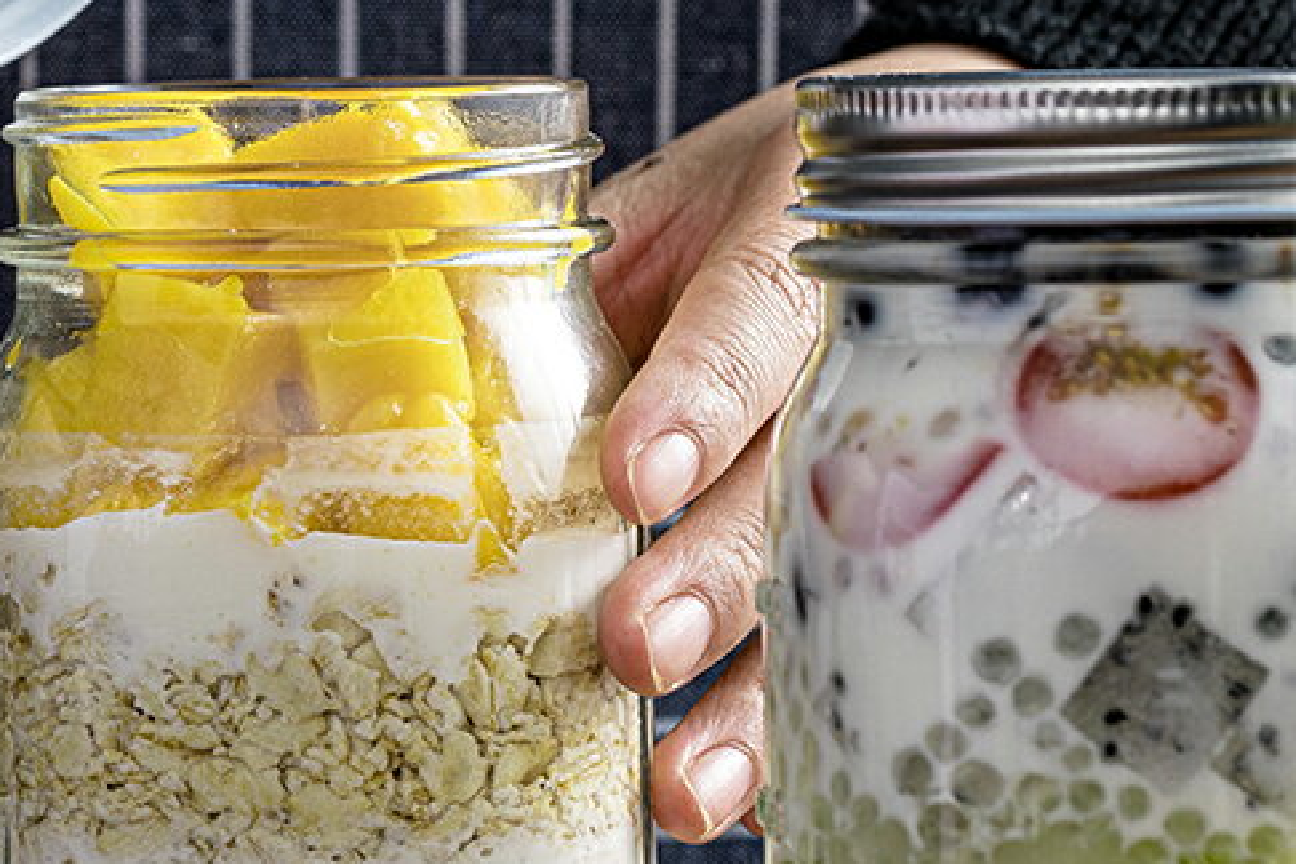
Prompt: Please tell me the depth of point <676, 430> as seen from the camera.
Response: About 48.0 centimeters.

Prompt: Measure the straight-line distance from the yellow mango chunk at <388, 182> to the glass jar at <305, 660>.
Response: About 5.1 centimeters.

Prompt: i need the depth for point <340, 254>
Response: About 47.5 centimeters.

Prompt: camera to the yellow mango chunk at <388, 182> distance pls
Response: About 47.6 centimeters.

